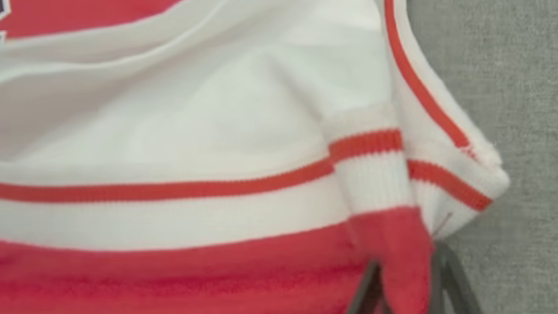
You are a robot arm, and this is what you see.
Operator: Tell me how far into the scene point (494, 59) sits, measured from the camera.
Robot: 6.4 inches.
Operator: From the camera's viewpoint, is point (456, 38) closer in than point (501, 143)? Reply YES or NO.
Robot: NO.
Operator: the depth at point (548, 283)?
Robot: 4.7 inches.
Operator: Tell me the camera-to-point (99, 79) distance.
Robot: 6.2 inches.
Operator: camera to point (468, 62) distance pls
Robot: 6.5 inches.
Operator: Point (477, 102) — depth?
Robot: 6.1 inches.
